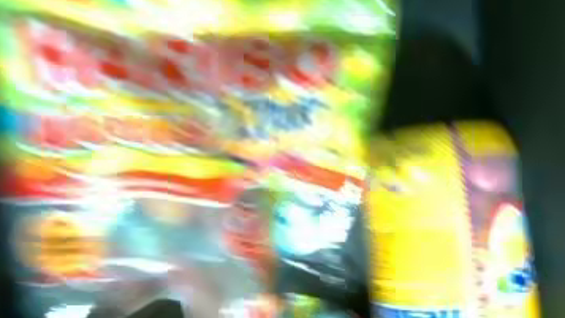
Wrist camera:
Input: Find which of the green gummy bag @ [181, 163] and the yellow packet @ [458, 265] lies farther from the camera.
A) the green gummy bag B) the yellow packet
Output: A
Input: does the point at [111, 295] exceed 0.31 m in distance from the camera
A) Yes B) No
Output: B
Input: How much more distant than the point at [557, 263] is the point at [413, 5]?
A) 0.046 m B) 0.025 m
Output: A
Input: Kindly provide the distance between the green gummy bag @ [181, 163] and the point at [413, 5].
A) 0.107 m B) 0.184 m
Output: A
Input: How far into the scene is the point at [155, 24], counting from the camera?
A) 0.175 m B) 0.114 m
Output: A
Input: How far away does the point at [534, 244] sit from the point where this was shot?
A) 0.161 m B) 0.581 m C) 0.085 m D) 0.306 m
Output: A
